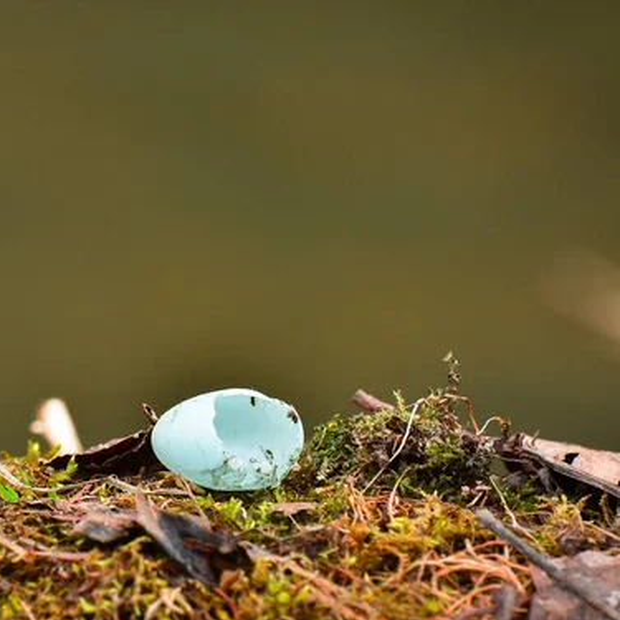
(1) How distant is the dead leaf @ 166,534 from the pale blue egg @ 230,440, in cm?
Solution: About 4.3 centimeters
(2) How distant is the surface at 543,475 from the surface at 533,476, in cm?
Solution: About 0.2 centimeters
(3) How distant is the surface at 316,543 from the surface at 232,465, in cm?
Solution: About 2.9 centimeters
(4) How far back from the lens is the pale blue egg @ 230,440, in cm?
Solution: About 26.5 centimeters
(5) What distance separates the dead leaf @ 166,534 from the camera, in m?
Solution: About 0.227 meters
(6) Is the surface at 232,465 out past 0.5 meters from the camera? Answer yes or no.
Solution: No
